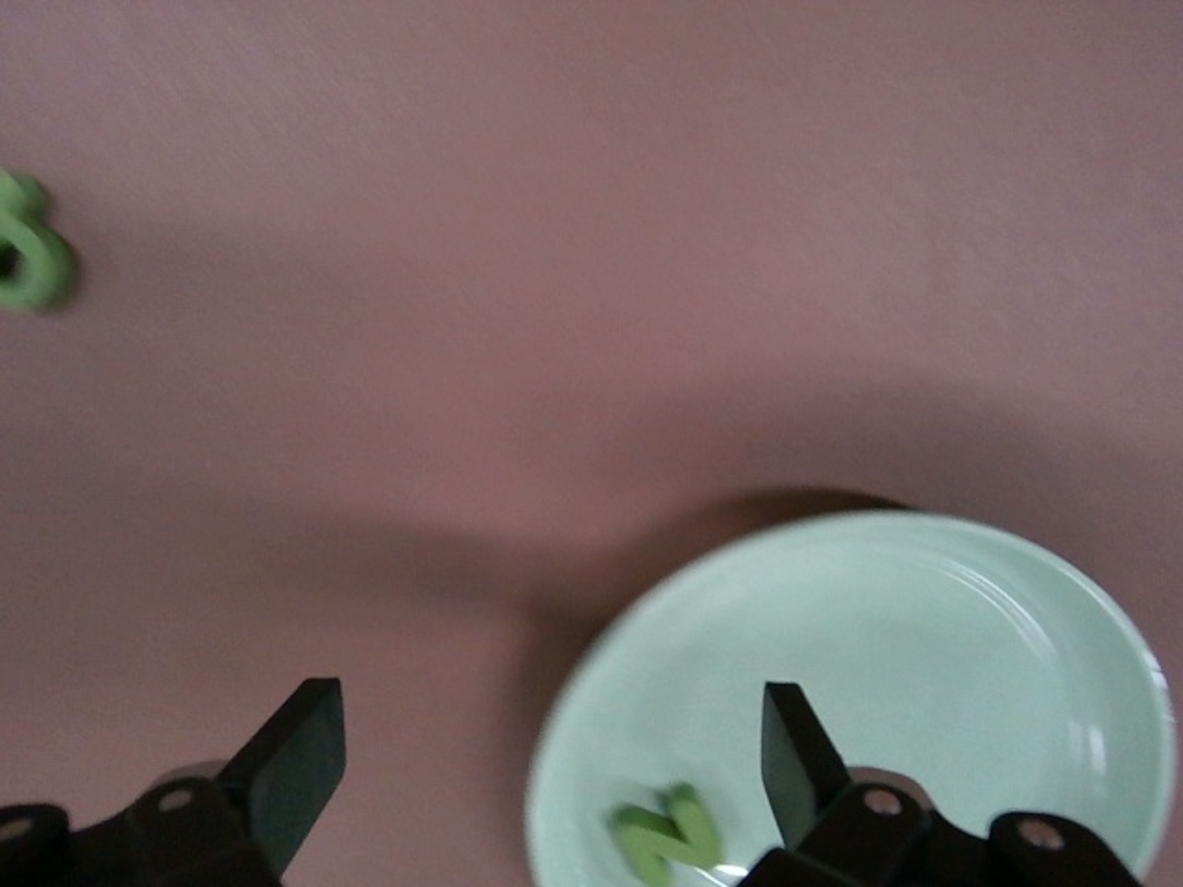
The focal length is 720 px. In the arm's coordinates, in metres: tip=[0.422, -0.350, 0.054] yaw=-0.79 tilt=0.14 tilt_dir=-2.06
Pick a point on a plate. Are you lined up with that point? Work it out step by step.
Plate: pixel (923, 647)
Where the gripper would land: (555, 603)
Error right in the picture ≈ 0.118 m
Error up in the picture ≈ -0.019 m
Picture right, in the arm's axes = (cos(yaw), sin(yaw)) = (cos(-0.79), sin(-0.79)) = (0.704, -0.710)
Picture up, in the arm's axes = (-sin(yaw), cos(yaw)) = (0.710, 0.704)
Move = error right × picture right + error up × picture up = 0.118 × (0.704, -0.710) + (-0.019) × (0.710, 0.704) = (0.070, -0.097) m
Target = tip + move = (0.422, -0.350) + (0.070, -0.097) = (0.492, -0.447) m
Distance to move = √(0.070² + (-0.097)²) = 0.120 m
Lined up (within 0.02 m)? 0.120 ≥ 0.02, so no
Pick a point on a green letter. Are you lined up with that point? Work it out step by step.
Green letter: pixel (666, 836)
Where the gripper would land: (555, 603)
Error right in the picture ≈ 0.034 m
Error up in the picture ≈ -0.080 m
Picture right, in the arm's axes = (cos(yaw), sin(yaw)) = (cos(-0.79), sin(-0.79)) = (0.704, -0.710)
Picture up, in the arm's axes = (-sin(yaw), cos(yaw)) = (0.710, 0.704)
Move = error right × picture right + error up × picture up = 0.034 × (0.704, -0.710) + (-0.080) × (0.710, 0.704) = (-0.033, -0.080) m
Target = tip + move = (0.422, -0.350) + (-0.033, -0.080) = (0.389, -0.430) m
Distance to move = √((-0.033)² + (-0.080)²) = 0.087 m
Lined up (within 0.02 m)? 0.087 ≥ 0.02, so no
